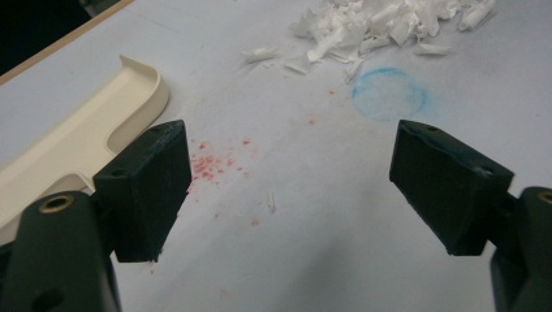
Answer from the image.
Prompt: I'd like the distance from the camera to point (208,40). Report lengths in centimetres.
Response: Roughly 28.1 cm

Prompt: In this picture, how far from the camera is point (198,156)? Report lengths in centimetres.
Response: Roughly 19.5 cm

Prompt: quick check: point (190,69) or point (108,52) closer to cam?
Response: Point (190,69)

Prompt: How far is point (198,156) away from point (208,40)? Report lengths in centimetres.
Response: Roughly 14.5 cm

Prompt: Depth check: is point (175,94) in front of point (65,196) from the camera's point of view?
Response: No

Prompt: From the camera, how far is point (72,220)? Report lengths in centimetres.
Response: Roughly 6.3 cm

